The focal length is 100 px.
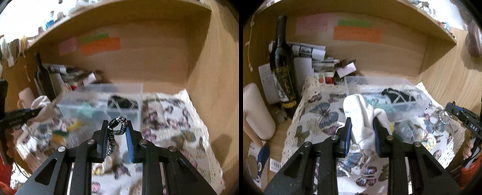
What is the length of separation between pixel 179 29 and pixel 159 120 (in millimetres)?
396

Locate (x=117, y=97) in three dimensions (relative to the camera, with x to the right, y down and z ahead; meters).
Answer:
(-0.006, 0.000, 0.317)

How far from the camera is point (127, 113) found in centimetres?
20.6

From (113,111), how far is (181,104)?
0.261m

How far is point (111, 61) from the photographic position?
443mm

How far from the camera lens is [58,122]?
0.292 meters

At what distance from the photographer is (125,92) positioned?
382mm

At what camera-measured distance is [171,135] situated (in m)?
0.205

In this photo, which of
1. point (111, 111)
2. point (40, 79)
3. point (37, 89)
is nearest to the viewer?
point (111, 111)

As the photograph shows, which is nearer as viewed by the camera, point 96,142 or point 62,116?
point 96,142

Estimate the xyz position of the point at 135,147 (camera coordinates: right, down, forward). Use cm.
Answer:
(1.3, 4.0, 7.0)

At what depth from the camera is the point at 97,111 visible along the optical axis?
227mm

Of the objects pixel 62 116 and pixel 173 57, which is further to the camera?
pixel 173 57

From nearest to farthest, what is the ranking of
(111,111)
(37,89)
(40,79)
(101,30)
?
1. (111,111)
2. (40,79)
3. (101,30)
4. (37,89)

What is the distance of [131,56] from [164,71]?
166 mm

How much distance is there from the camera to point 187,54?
0.324m

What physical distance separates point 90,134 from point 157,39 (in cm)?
43.1

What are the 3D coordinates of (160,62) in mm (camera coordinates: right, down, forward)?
(186, -157, 388)

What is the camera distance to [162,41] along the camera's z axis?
337mm

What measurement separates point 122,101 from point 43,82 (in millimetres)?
362

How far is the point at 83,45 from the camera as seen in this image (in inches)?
16.84

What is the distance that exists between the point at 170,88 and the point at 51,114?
49.3 centimetres
